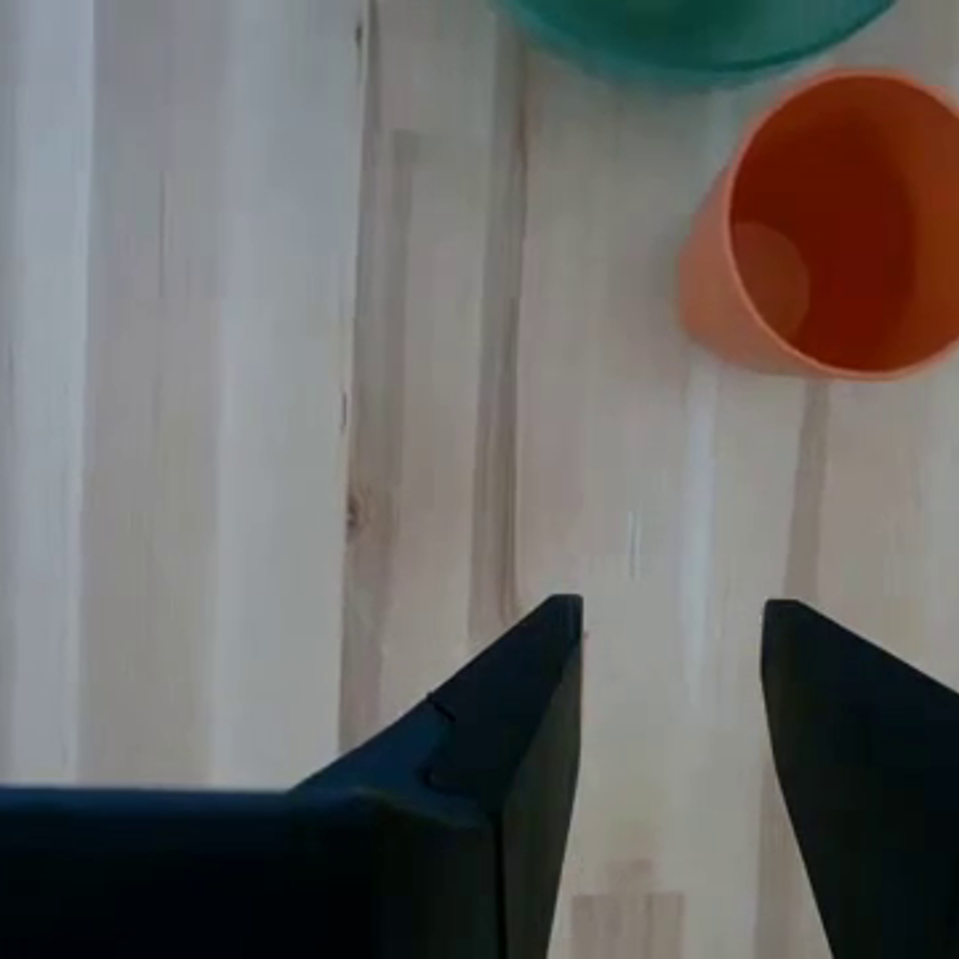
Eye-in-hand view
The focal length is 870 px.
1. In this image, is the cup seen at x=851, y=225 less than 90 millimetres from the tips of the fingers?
no
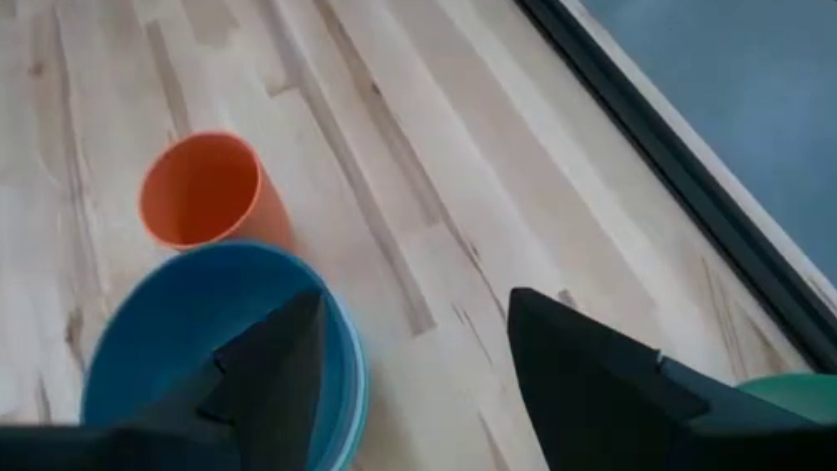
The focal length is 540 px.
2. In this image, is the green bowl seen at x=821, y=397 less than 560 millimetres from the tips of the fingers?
yes
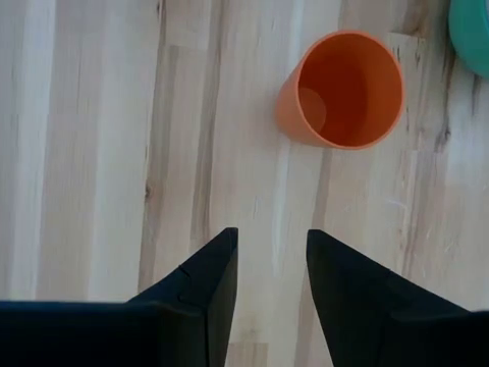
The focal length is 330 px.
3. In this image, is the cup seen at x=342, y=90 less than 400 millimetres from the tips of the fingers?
yes
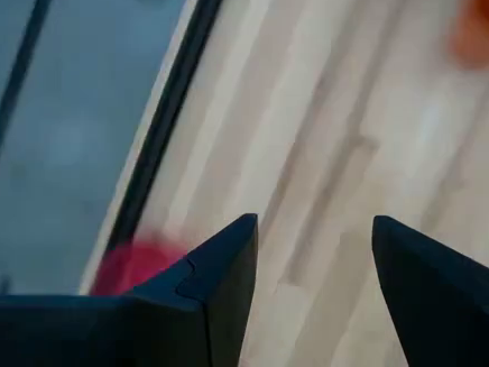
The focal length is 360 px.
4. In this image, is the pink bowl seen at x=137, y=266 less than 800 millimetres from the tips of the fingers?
yes
